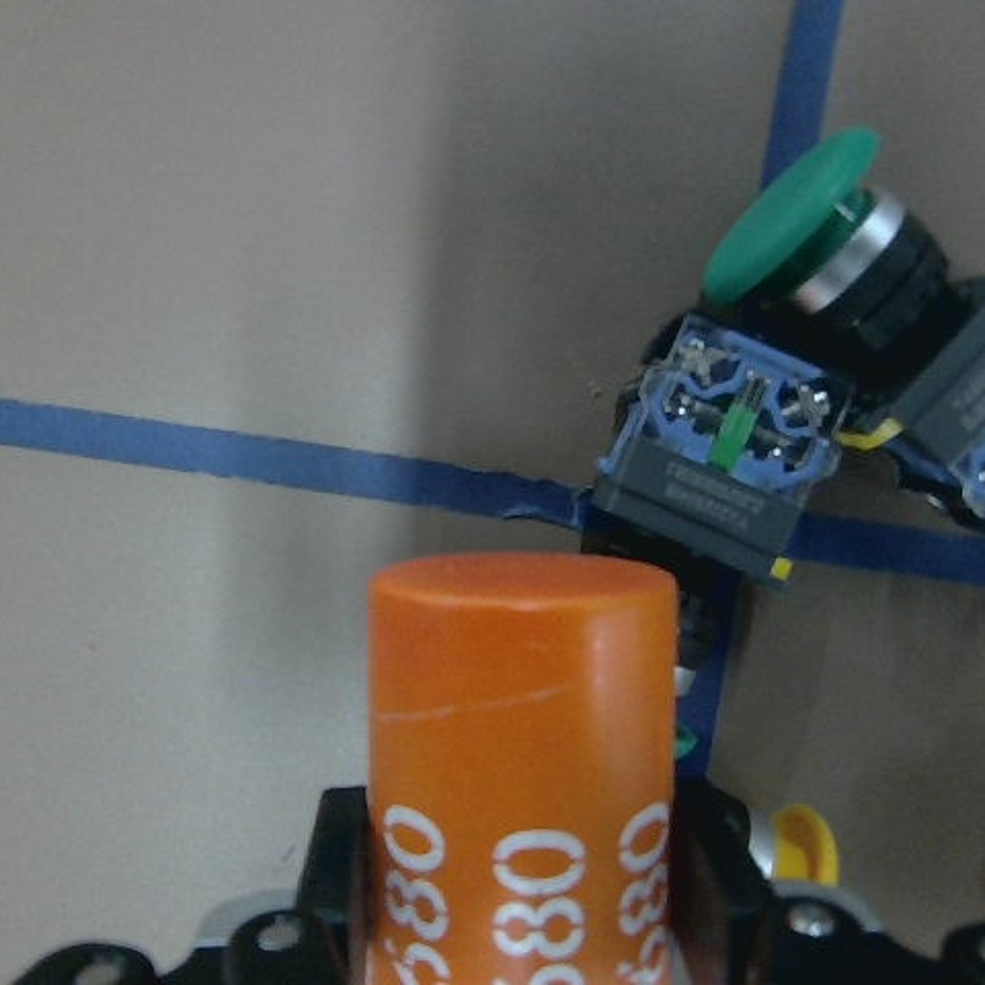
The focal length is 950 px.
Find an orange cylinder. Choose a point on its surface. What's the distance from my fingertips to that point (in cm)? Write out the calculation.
Where the fingertips would meet: at (512, 837), depth ≈ 16.0 cm
Orange cylinder: at (522, 667), depth ≈ 12.7 cm
Ahead = object depth - fingertip depth = 12.7 - 16.0 = -3.3 cm
Right of the fingertips ≈ -0.1 cm
Down from the fingertips ≈ -3.5 cm
Distance = √(ahead² + right² + down²) = √((-3.3)² + (-0.1)² + (-3.5)²) = 4.8 cm
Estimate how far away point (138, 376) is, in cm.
20.0
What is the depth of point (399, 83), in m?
0.192
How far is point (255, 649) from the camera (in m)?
0.206
